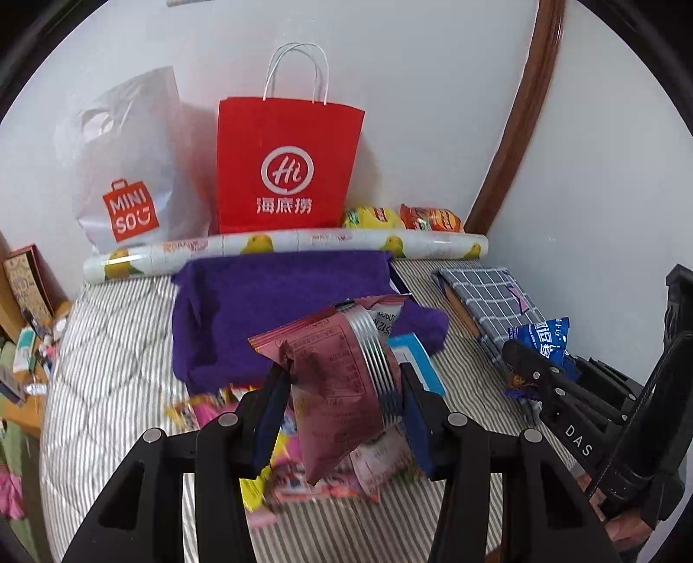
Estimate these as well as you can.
**What is the distance between the camera and the surface at column 308, row 300?
A. 162.5 centimetres B. 80.8 centimetres C. 40.1 centimetres D. 326.8 centimetres**
C

**What's the z-distance of the surface at column 424, row 274 from the camera?
A. 52.8 centimetres B. 24.3 centimetres**
A

**What's the depth of the surface at column 230, row 105 in this frame?
A. 27.8 centimetres B. 13.0 centimetres**
A

